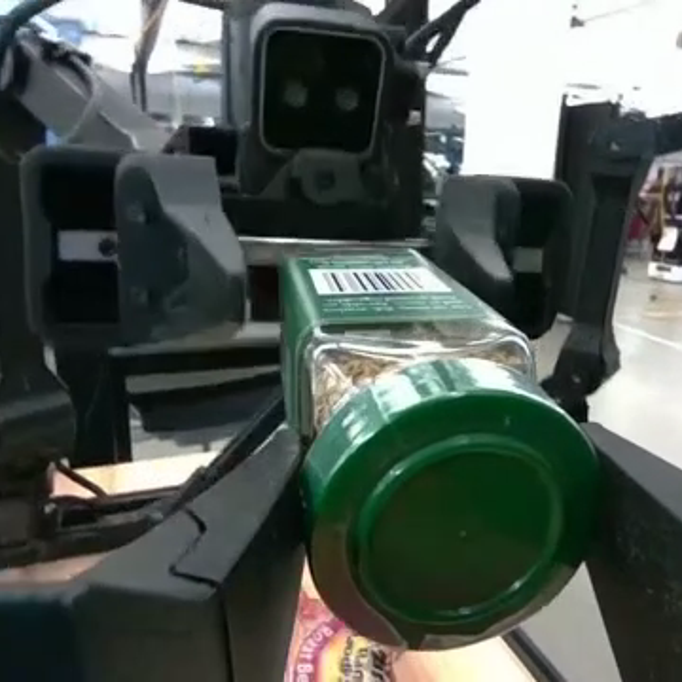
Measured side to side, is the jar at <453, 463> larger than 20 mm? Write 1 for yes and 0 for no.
1

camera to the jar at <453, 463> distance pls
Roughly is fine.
About 82 mm

